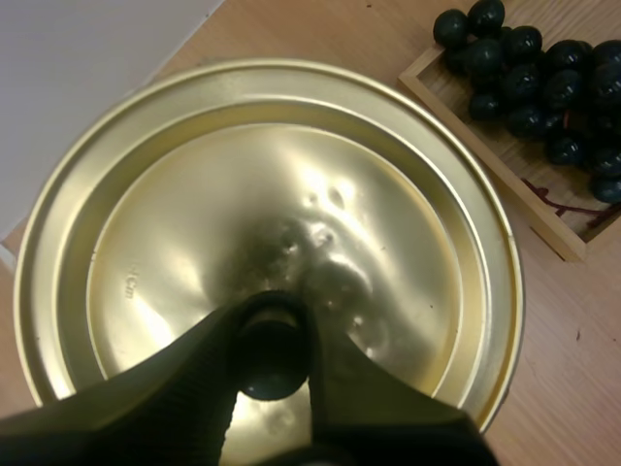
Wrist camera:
Depth of the spot at (477, 75) from the viewer? Report lengths in centimeters. No need to be exact.
22
Who is nearer to the camera, the spot at (254, 26) or the spot at (607, 252)?
spot at (607, 252)
Let me know whether the spot at (68, 62) is farther from the camera than 10 cm. Yes or no?
Yes
Looking at this photo, what's the depth of the spot at (361, 25)? Report lengths in centimeters. No need to be exact.
27
Estimate the distance between the camera and the spot at (511, 58). Report lengths in centimeters. No need to be exact.
21
